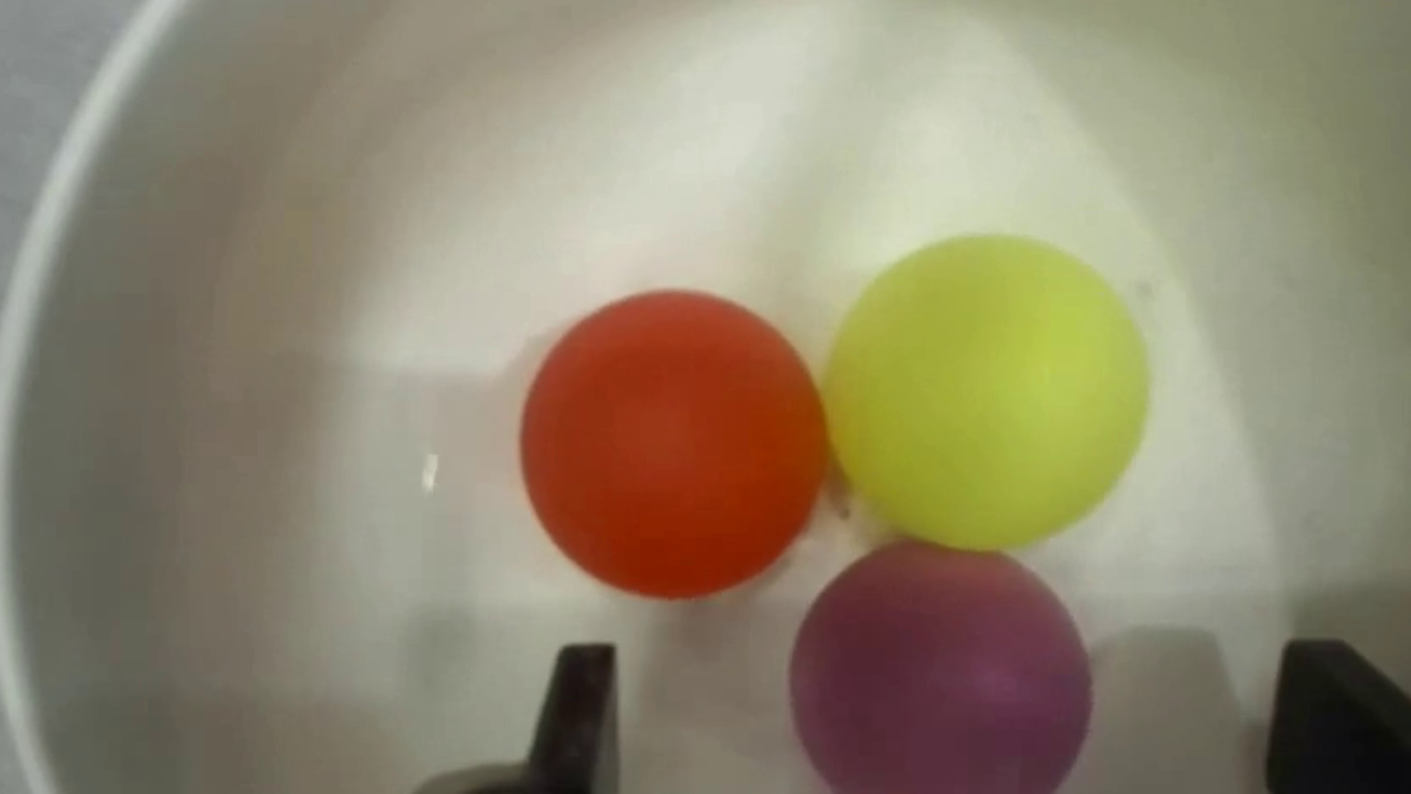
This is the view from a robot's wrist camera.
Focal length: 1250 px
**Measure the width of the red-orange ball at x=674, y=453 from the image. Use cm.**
~3.7 centimetres

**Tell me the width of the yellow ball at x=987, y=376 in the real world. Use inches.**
~1.5 inches

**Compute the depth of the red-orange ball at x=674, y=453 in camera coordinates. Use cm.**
~14.7 centimetres

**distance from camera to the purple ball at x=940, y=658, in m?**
~0.150 metres

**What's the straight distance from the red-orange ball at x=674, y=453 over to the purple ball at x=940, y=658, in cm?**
~4.0 centimetres

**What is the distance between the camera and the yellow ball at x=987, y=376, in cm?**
~14.3 centimetres

